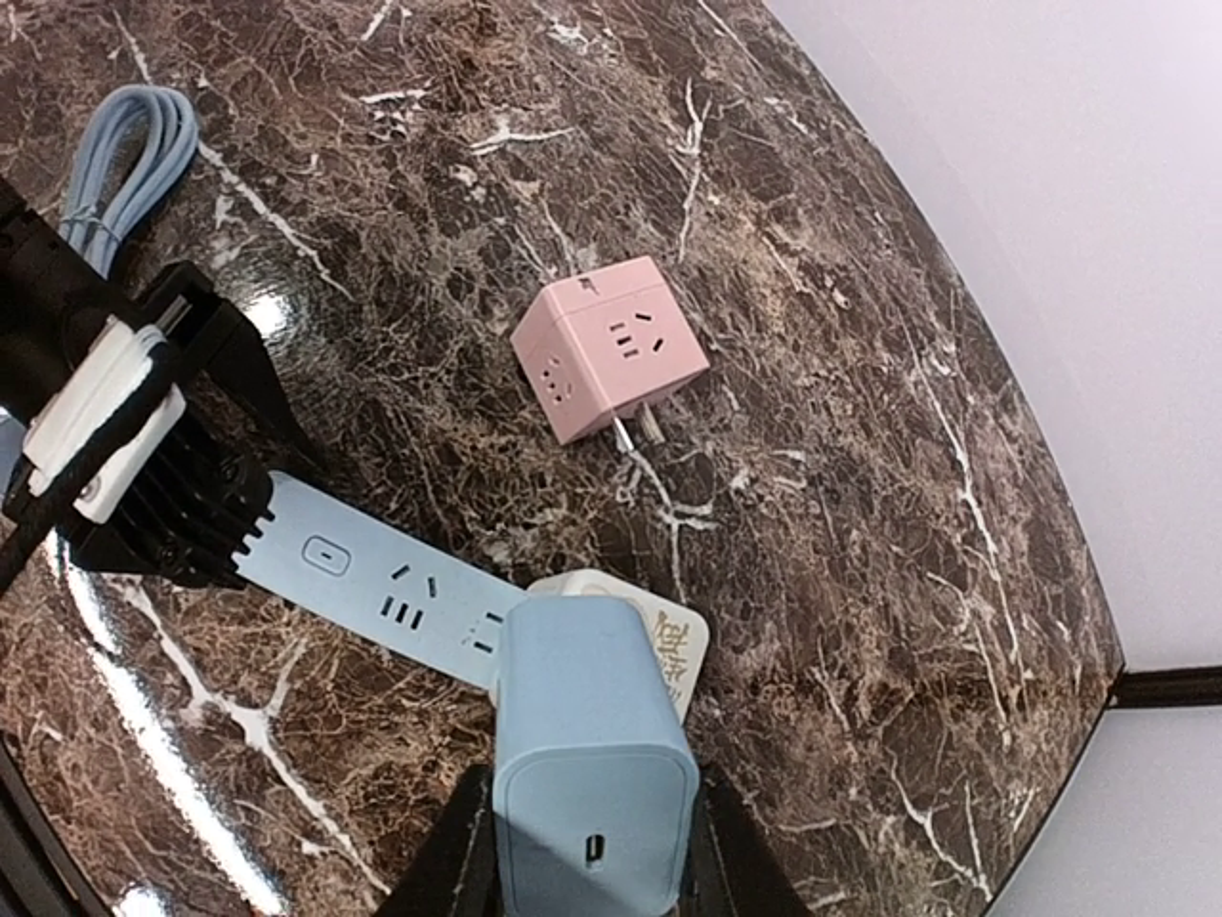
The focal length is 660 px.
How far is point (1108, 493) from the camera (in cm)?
47.6
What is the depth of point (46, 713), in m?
0.19
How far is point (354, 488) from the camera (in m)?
0.27
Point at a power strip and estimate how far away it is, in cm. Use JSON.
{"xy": [354, 572], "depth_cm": 23.7}
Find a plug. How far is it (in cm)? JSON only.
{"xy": [604, 342], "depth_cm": 26.7}
